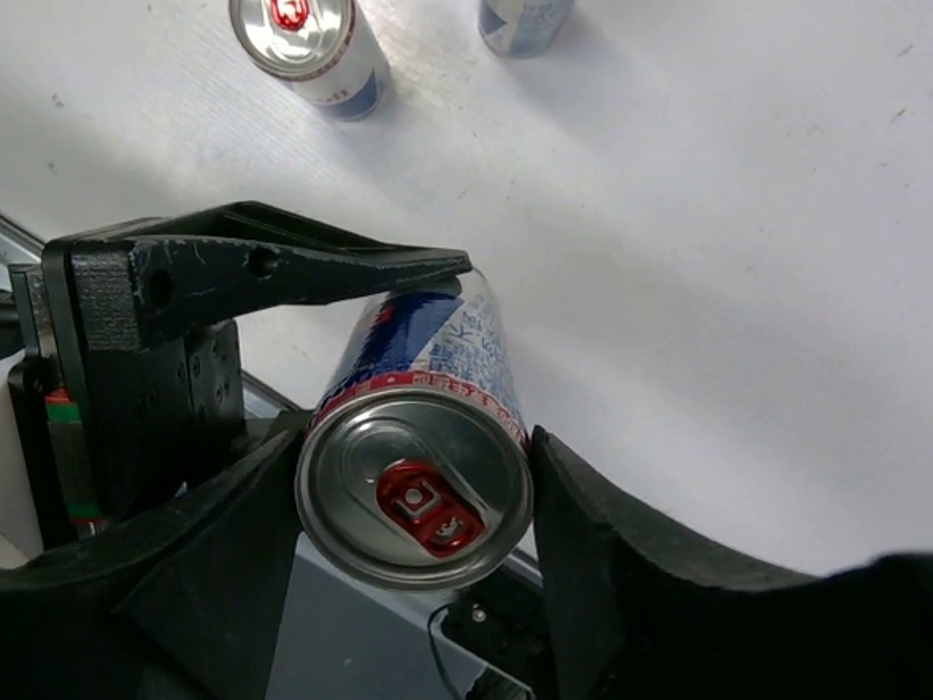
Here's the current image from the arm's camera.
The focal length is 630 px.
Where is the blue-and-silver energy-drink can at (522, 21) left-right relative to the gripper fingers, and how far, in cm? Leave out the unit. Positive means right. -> 4.5
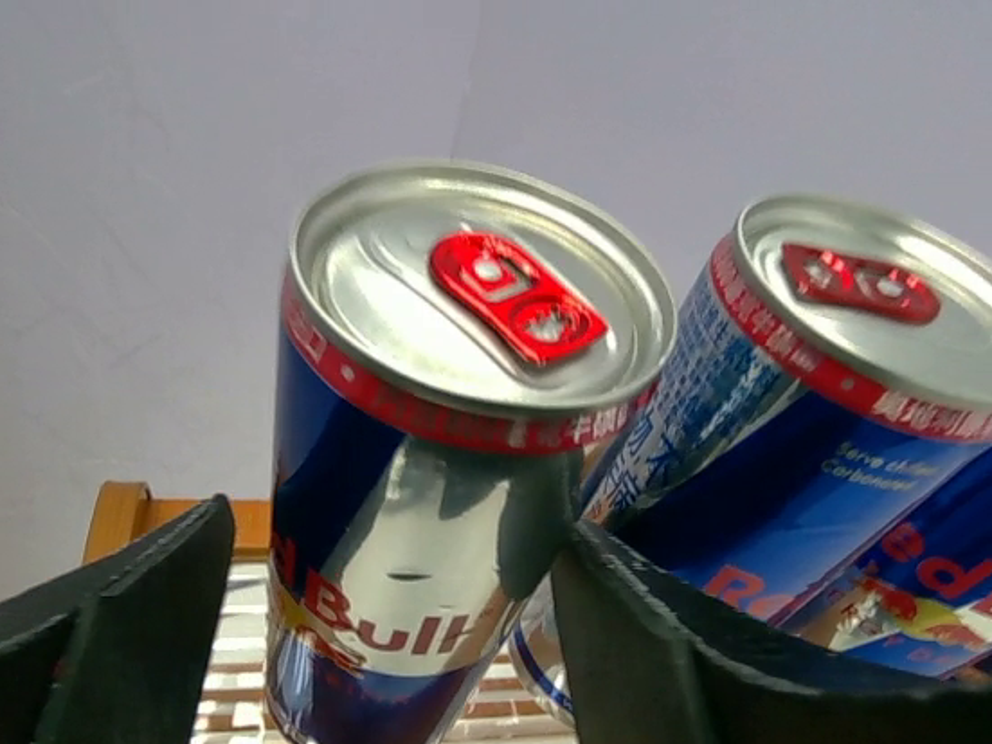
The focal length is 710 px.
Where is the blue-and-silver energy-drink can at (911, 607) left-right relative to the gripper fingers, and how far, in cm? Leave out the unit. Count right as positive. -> 11.5
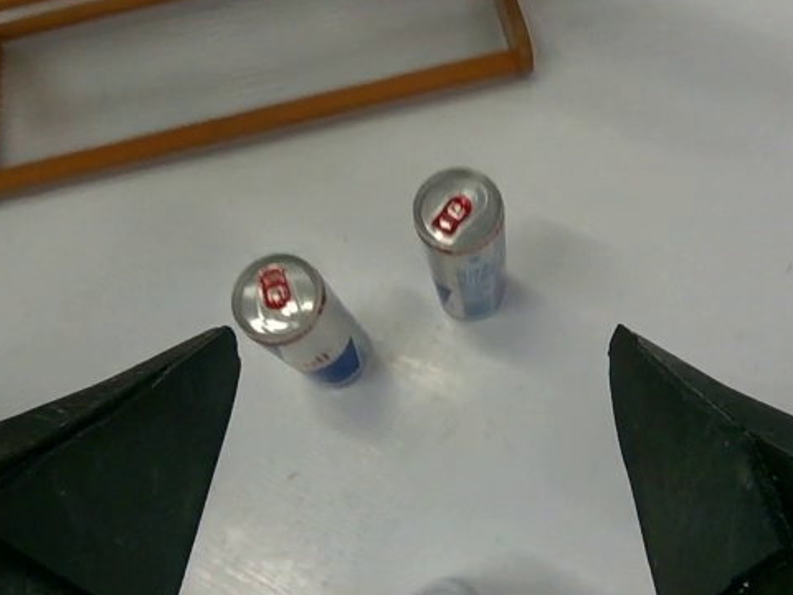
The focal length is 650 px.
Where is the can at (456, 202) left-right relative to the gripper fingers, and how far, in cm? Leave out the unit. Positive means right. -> 1.2
